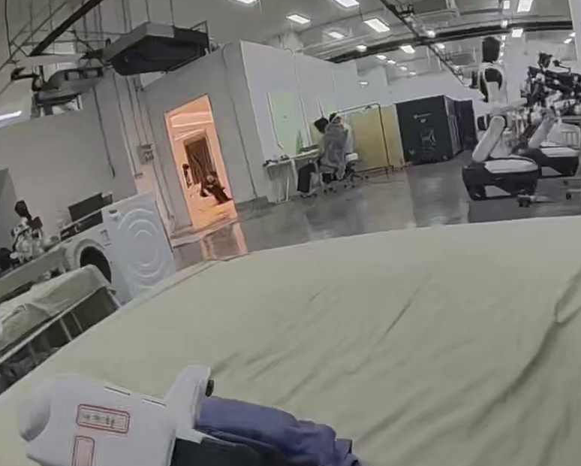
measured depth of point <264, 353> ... 0.669 metres.
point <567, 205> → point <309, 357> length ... 3.221 metres.
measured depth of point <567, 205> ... 2.954 metres.
